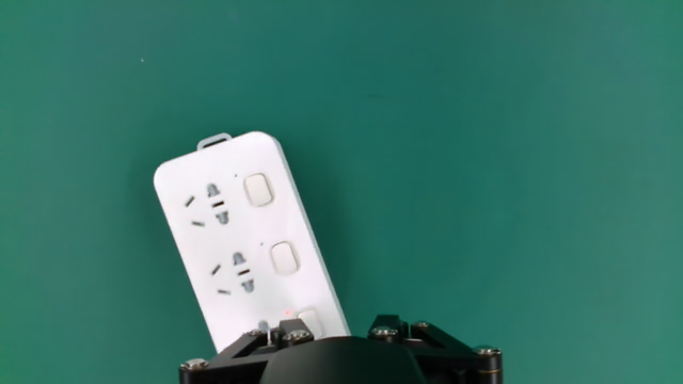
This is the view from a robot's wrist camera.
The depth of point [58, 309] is 31cm.
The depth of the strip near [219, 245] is 28cm.
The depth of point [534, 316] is 31cm.
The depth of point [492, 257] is 31cm.
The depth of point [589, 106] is 31cm.
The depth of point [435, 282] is 31cm.
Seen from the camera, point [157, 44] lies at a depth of 30cm.
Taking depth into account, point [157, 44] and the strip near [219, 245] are 13cm apart.
